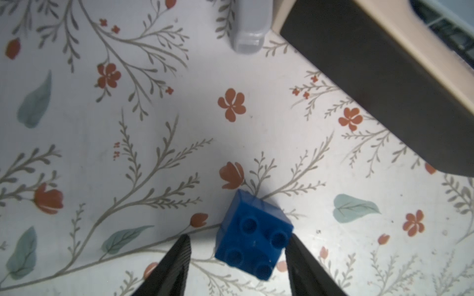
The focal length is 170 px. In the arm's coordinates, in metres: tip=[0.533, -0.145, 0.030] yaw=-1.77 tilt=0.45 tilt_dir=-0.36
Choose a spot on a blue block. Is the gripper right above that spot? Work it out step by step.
Blue block: at (254, 233)
Where the gripper would land: (236, 241)
Offset right in the image ≈ 0.008 m
Offset up in the image ≈ 0.011 m
Image right, in the arm's axes = (cos(yaw), sin(yaw)) = (cos(-1.77), sin(-1.77)) = (-0.198, -0.980)
Image up, in the arm's axes = (-sin(yaw), cos(yaw)) = (0.980, -0.198)
Move = offset right × image right + offset up × image up = 0.008 × (-0.198, -0.980) + 0.011 × (0.980, -0.198) = (0.009, -0.010) m
New position = tip + move = (0.533, -0.145) + (0.009, -0.010) = (0.542, -0.155) m
Length of the move = √(0.009² + (-0.010)²) = 0.013 m
Lined up (within 0.02 m)? 0.013 < 0.02, so yes
